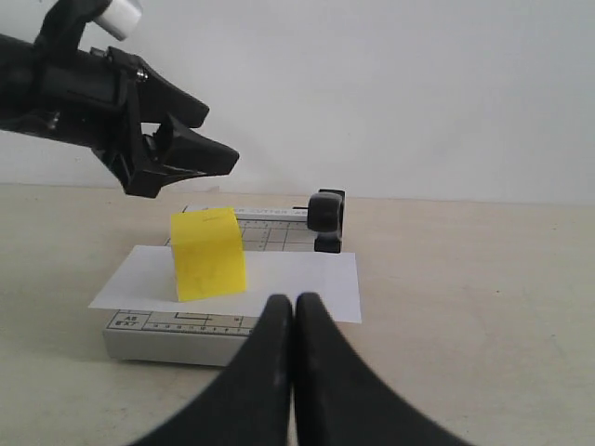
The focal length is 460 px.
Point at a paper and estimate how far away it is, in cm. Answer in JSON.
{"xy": [207, 248], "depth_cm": 40.2}
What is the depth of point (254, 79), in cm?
63.2
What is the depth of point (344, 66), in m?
0.61
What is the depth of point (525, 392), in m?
0.37
